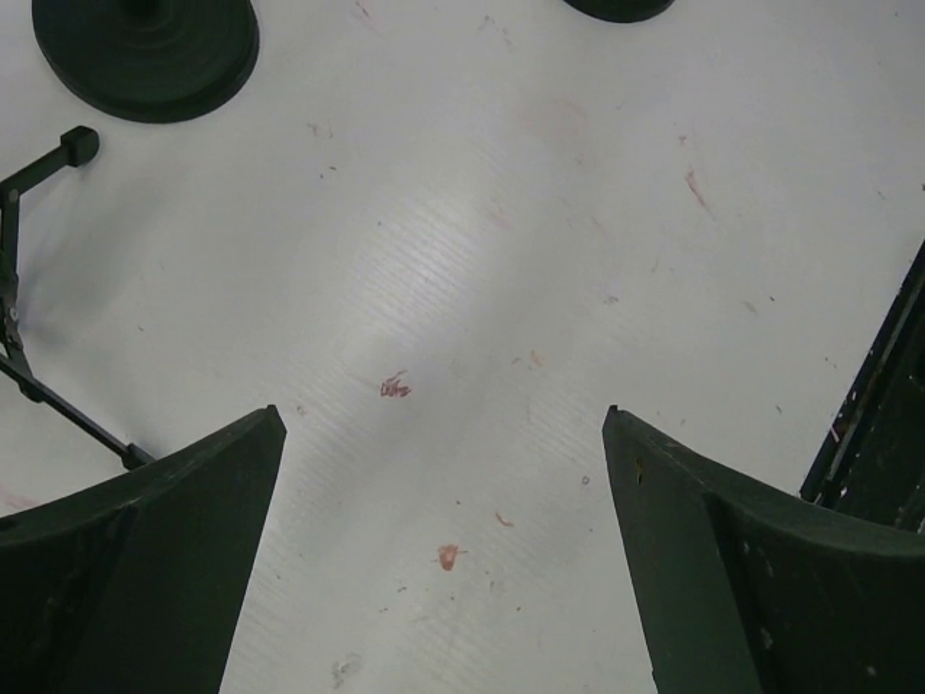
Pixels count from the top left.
What's the depth to the black stand at 149,61 (inches)?
Answer: 11.5 inches
Is the gripper currently to the right of the black stand at 149,61, so that it must move left?
Answer: yes
